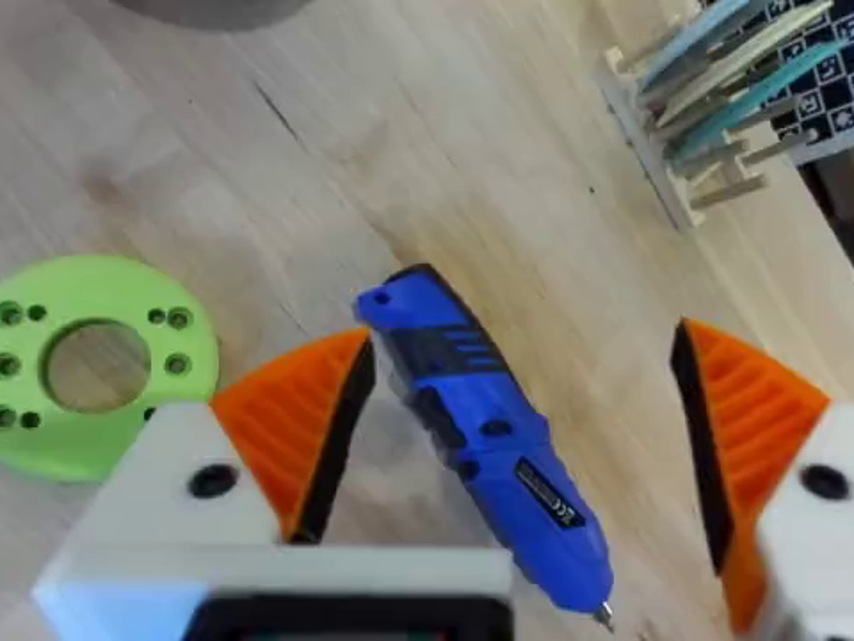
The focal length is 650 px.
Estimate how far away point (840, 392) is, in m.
0.516
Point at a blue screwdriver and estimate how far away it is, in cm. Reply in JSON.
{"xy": [483, 421], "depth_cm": 30.7}
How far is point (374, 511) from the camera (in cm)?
32.2
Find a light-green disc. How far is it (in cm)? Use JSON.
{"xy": [72, 292], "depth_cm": 25.3}
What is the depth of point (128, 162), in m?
0.284
